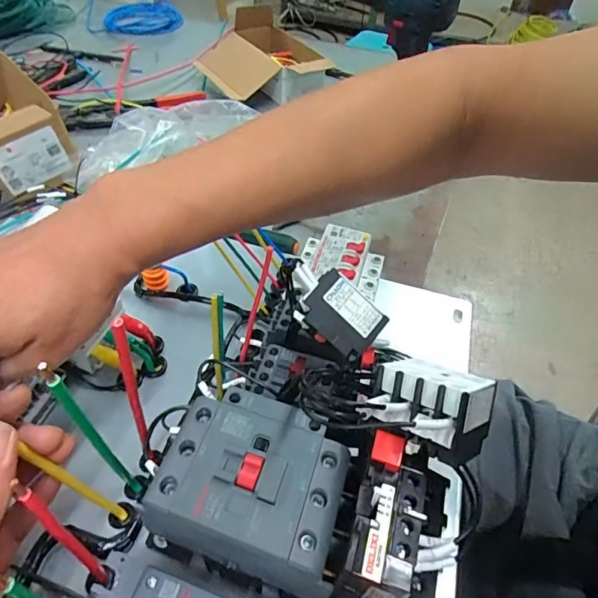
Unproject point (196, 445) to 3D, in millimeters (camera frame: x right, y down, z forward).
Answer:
(-56, 78, 247)

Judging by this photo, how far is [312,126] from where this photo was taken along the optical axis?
263 mm

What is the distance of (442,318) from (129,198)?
1.097 feet

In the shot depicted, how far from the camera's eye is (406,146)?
0.29 metres

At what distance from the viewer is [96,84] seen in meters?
0.73

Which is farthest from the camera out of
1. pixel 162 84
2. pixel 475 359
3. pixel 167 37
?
pixel 475 359

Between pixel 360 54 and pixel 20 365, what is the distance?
37.15 inches

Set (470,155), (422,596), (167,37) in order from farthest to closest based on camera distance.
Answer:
(167,37), (470,155), (422,596)

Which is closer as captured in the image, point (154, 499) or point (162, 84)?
point (154, 499)

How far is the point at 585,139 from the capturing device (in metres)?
0.27

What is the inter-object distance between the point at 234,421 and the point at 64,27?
3.611 feet

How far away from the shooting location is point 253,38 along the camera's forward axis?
0.80m

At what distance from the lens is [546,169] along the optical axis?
288 millimetres

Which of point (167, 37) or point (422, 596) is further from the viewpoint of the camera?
point (167, 37)

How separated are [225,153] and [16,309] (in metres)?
0.14

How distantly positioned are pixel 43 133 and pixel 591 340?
4.470ft

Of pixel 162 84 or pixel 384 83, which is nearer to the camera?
pixel 384 83

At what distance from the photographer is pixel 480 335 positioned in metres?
1.25

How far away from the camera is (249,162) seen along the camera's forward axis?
0.26m

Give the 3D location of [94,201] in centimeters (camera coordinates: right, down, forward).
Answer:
(-11.4, -5.4, 24.5)

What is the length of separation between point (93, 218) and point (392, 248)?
37.7cm

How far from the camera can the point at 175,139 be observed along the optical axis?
51.0 cm

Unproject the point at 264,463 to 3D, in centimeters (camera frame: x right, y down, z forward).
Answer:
(-1.9, 8.4, 24.1)
